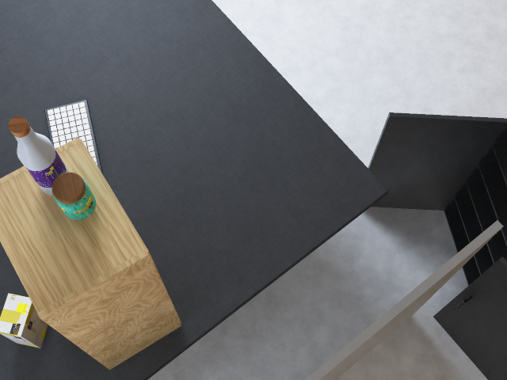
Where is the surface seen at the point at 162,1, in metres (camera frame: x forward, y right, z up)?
(2.270, -0.297, 0.612)

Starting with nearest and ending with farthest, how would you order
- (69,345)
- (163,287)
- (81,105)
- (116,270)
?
(116,270) → (163,287) → (69,345) → (81,105)

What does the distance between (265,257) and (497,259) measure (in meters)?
0.871

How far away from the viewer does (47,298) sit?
4.055 ft

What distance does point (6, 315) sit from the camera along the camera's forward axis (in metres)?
1.707

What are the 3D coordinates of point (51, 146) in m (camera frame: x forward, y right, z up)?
(1.192, -0.345, 0.074)

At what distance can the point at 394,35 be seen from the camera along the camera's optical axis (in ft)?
9.919

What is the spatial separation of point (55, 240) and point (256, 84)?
1.042 meters

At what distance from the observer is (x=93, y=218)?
1293mm

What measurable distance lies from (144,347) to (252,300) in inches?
31.34

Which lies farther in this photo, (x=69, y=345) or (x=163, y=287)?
(x=69, y=345)

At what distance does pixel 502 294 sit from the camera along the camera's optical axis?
1.985 m

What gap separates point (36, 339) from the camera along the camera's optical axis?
1798 mm

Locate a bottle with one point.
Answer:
[36,154]

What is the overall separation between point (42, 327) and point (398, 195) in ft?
4.531

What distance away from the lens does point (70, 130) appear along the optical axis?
2078mm

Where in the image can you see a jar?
[74, 195]

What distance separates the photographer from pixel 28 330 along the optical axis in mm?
1735

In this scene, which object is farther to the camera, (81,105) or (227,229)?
(81,105)
